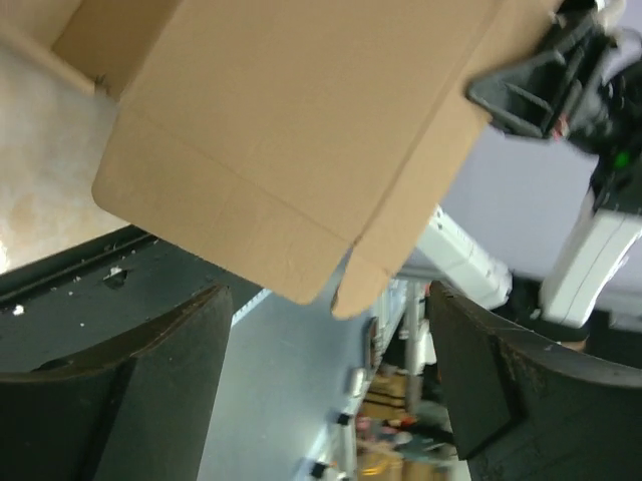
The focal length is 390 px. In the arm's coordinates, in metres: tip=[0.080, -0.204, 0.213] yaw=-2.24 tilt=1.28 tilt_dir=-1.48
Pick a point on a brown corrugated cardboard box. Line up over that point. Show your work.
Brown corrugated cardboard box: at (293, 134)
Where the gripper would land: (18, 254)
Offset right in the image ~ 0.102 m
Offset up in the image ~ 0.072 m
Image right, in the arm's axes = (cos(yaw), sin(yaw)) = (cos(-2.24), sin(-2.24)) = (-0.620, -0.784)
Image up, in the arm's axes = (-sin(yaw), cos(yaw)) = (0.784, -0.620)
Move = offset right * image right + offset up * image up = 0.102 * (-0.620, -0.784) + 0.072 * (0.784, -0.620) = (-0.007, -0.125) m
Goal = tip + move = (0.080, -0.204) + (-0.007, -0.125) = (0.073, -0.329) m
Length of the move = sqrt((-0.007)**2 + (-0.125)**2) = 0.125 m
Lined up before moving (within 0.02 m)? 0.125 >= 0.02, so no
